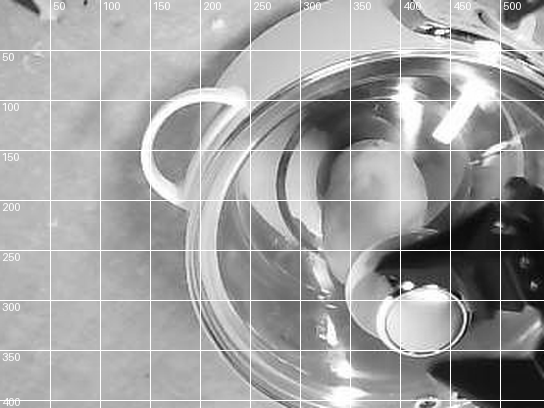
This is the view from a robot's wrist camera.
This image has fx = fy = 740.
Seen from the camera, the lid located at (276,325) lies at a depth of 45.8 cm.
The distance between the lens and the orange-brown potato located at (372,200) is 43.0 cm.
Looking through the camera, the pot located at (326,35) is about 39.4 cm away.
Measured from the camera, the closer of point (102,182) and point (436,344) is point (436,344).
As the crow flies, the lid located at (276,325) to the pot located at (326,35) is 17.9 cm.
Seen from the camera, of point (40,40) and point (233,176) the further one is point (40,40).
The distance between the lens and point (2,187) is 53.5 cm.
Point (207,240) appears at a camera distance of 41.0 cm.
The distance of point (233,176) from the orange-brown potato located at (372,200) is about 8.8 cm.
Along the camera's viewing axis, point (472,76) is 36.7 cm out.
